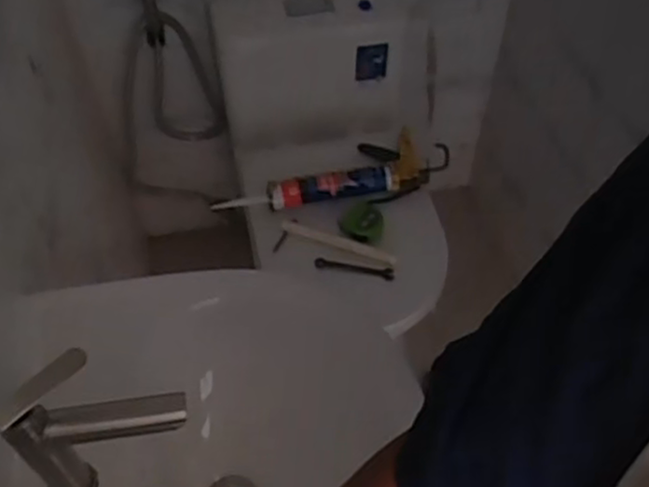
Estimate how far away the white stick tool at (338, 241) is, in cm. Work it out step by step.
Edge pixels: (281, 223), (397, 262)
Physical span parallel to the image plane ≈ 21.3 cm
Span in the image = √((397 − 281)² + (262 − 223)²) = 122 px
Focal length ≈ 730 px
Depth = focal length × physical span / span in the image = 730 × 21.3 / 122 = 127.5 cm
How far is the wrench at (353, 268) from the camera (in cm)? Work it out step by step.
Edge pixels: (313, 262), (395, 275)
Physical span parallel to the image plane ≈ 14.2 cm
Span in the image = √((395 − 313)² + (275 − 262)²) = 83 px
Depth = focal length × physical span / span in the image = 730 × 14.2 / 83 = 124.9 cm
